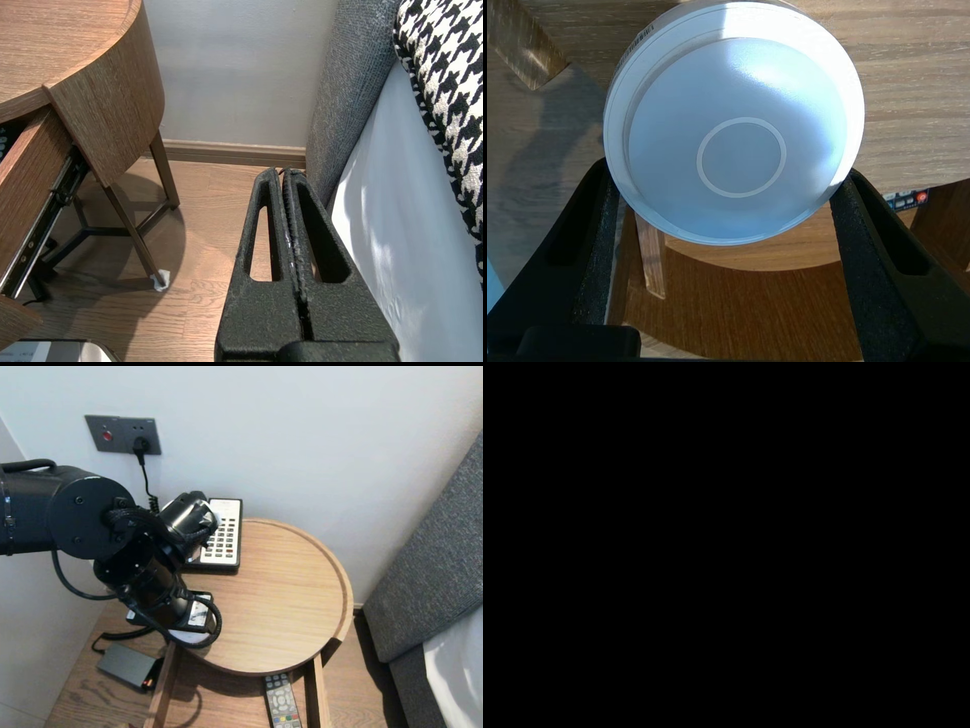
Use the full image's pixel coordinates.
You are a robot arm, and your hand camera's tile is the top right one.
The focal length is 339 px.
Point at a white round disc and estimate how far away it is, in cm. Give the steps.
Pixel: (734, 117)
Edges: (603, 119), (864, 119)
Apparent size = 864 − 603 = 261 px
Physical size ≈ 7.6 cm
Distance = focal length × physical size / apparent size = 339 × 7.6 / 261 = 9.9 cm
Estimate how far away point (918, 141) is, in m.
0.18
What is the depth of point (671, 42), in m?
0.09
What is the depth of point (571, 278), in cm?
7.4
